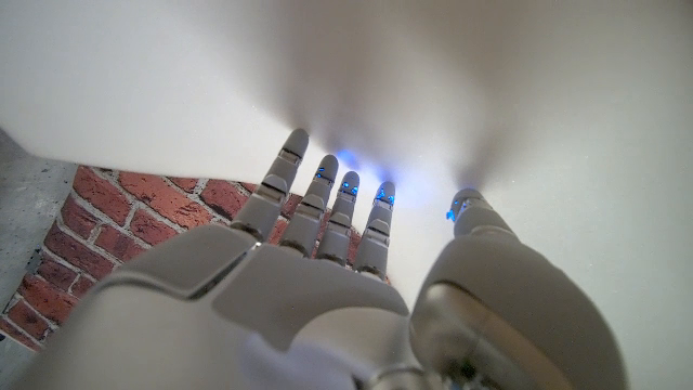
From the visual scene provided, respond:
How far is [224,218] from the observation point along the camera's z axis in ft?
1.552

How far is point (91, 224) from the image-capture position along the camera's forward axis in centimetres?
48.4

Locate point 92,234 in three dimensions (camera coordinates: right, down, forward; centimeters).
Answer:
(-52.4, 5.8, 48.7)

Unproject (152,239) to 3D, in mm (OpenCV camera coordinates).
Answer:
(-400, 68, 484)

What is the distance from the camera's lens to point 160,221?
0.477 meters

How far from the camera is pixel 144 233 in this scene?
0.482 meters

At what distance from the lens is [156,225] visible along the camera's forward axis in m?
0.479

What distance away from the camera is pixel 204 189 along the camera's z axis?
46.3 centimetres

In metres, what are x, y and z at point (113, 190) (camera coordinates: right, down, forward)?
(-0.464, -0.024, 0.469)

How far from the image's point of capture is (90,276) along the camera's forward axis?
507mm

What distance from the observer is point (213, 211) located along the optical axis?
47.1 centimetres

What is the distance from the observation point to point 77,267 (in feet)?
1.654
